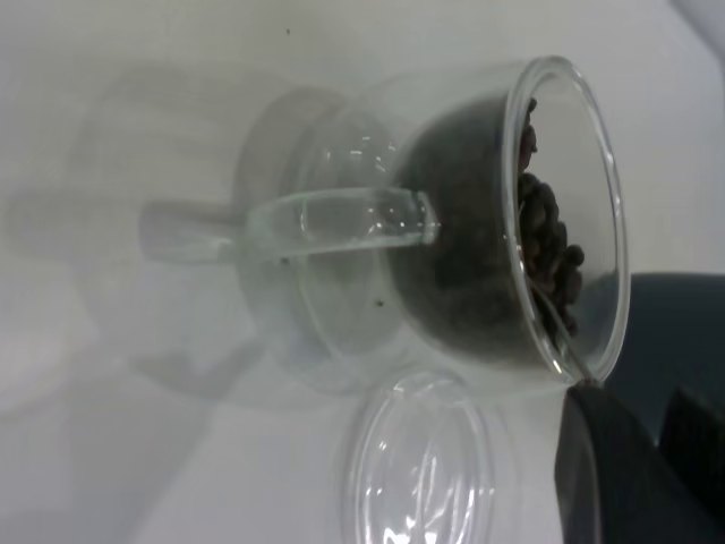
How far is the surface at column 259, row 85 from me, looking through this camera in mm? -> 210
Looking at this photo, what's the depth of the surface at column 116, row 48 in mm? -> 172
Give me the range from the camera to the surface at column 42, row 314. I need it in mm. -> 152
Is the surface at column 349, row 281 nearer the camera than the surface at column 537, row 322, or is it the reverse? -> surface at column 537, row 322
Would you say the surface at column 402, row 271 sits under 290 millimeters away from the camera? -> Yes.
